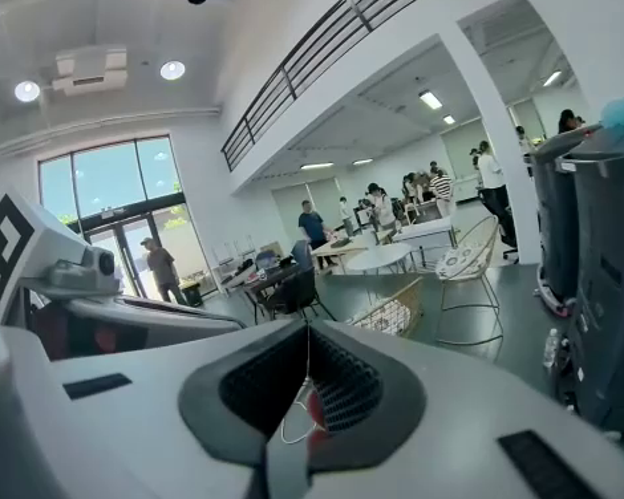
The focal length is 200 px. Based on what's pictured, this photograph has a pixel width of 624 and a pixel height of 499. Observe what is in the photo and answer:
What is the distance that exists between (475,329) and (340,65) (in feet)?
10.261

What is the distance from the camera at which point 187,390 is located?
0.050 meters

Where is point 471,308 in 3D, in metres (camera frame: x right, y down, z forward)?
(1.323, 0.532, 1.405)

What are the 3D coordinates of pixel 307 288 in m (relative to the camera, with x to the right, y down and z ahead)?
(-0.041, 0.345, 1.758)

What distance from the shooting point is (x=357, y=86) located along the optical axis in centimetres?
197.0

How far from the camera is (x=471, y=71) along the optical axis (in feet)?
3.628

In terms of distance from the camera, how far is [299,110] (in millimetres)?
2594

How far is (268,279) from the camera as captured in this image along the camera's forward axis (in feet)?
6.368

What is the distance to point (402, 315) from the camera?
101.0 centimetres

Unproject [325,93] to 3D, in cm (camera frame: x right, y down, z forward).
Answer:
(19.1, -210.0, 221.3)

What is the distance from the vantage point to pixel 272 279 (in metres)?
1.934

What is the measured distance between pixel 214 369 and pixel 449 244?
8.824 ft

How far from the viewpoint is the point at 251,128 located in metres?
3.650

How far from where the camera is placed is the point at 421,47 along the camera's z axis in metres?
1.327
